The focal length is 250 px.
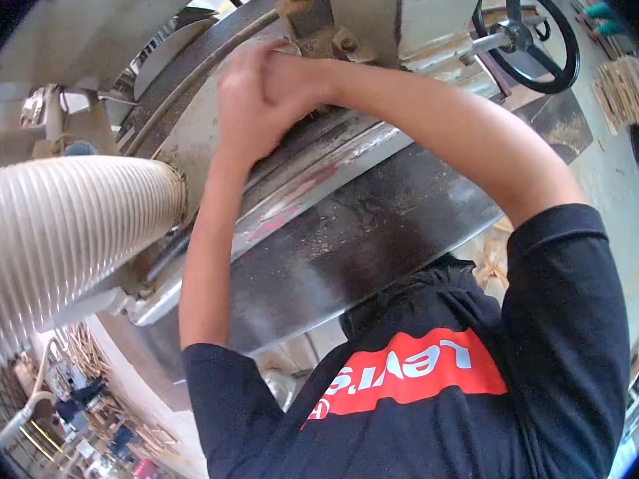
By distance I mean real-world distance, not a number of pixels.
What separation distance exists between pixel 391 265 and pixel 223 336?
36.2cm

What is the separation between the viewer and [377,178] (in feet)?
1.544

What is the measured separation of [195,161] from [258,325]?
420 mm

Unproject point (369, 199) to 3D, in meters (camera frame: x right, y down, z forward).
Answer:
(0.100, -0.081, 0.484)

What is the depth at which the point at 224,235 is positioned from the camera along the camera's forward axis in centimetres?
26.9

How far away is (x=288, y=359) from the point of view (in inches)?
63.09

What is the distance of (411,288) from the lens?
0.431 m

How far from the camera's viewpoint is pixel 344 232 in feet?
1.658

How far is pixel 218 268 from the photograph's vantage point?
26.8 cm

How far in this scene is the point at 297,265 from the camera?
533 millimetres

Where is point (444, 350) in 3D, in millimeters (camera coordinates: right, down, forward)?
(115, 101, 189)

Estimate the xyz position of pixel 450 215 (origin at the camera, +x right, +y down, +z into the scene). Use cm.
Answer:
(27.1, -5.3, 45.7)

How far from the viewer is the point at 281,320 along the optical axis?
567mm

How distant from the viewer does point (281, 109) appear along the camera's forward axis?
217 mm
